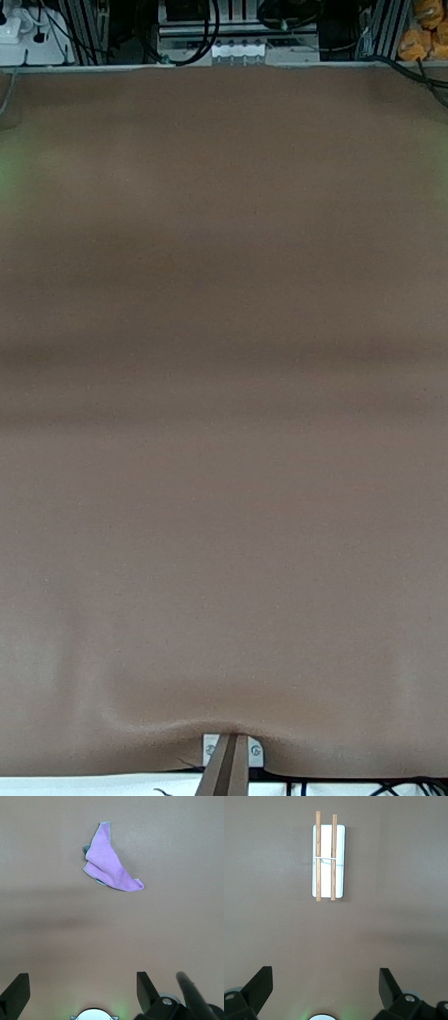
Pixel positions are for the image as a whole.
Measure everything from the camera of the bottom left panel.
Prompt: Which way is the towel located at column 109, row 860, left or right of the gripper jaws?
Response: right

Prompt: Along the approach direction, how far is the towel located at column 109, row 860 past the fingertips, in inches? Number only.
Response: 14.9

